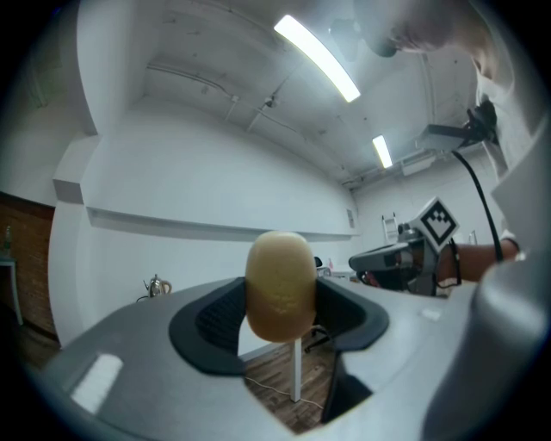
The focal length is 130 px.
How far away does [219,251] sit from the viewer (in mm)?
1293

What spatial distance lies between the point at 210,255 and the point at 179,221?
1.491 feet

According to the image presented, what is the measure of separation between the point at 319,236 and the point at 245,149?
6.617ft

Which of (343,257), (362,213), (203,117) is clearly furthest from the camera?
(362,213)

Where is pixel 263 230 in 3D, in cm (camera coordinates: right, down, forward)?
(-17.3, 17.3, 156.4)

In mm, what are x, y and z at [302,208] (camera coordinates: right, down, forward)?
(409, -138, 2135)

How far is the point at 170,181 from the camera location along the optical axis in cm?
100.6

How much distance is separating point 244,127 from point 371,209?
13.202ft

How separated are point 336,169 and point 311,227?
6.149 feet

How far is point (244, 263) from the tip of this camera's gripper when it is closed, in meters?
1.463

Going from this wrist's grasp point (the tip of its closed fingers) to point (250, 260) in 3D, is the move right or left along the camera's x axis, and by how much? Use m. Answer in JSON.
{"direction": "left", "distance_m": 0.028}

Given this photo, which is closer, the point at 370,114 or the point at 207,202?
the point at 207,202

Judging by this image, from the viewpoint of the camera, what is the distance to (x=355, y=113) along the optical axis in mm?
1765

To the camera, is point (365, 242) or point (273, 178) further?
point (365, 242)

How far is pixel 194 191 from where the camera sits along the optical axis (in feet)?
3.749

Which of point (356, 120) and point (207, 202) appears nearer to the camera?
point (207, 202)

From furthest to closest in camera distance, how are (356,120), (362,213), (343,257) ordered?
(362,213)
(343,257)
(356,120)

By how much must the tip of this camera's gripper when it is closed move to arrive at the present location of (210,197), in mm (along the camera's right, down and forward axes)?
(-701, -244, 1128)

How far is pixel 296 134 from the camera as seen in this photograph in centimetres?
206.3

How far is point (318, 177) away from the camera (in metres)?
2.818

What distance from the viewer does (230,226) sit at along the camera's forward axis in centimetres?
129.6

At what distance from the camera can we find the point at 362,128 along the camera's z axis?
205.4 centimetres

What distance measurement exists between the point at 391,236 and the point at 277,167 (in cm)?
350.2

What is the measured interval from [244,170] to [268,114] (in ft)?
3.225

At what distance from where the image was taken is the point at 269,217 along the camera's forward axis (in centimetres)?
163.8

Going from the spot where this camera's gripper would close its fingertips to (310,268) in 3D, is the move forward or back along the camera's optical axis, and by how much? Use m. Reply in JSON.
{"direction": "back", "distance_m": 0.025}

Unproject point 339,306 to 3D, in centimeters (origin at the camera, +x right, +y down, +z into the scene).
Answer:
(3.5, 5.1, 6.1)
